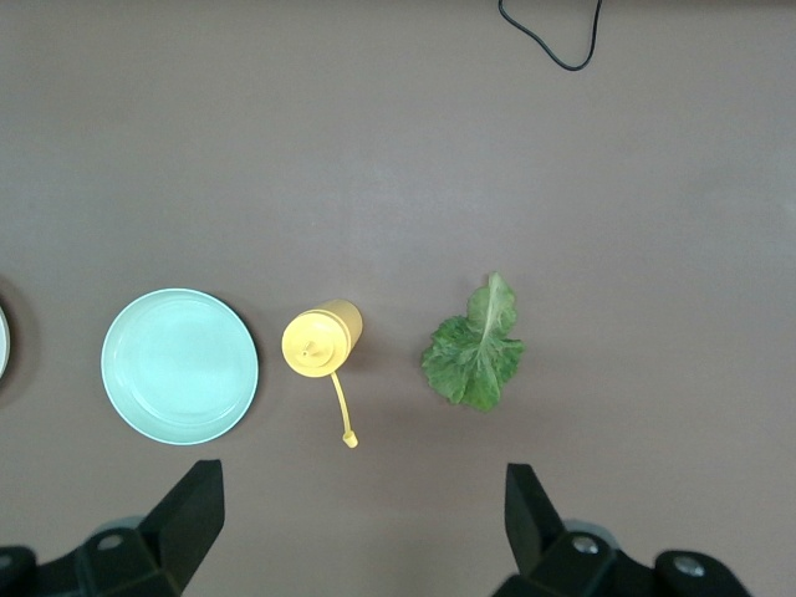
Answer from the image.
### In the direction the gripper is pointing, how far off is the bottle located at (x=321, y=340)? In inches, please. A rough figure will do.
11 in or so.

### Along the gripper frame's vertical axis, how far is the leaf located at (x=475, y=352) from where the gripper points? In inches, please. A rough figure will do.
It's 2 in down in the gripper's frame.

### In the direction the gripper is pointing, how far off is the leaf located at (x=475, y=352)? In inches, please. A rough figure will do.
17 in or so.

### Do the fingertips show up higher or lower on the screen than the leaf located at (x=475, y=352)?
The fingertips are lower in the image.

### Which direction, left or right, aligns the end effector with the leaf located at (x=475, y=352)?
Confirmed: right.

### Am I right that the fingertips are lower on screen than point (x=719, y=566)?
No.

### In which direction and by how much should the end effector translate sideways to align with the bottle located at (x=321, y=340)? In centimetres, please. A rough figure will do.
Looks like 6 cm to the left.

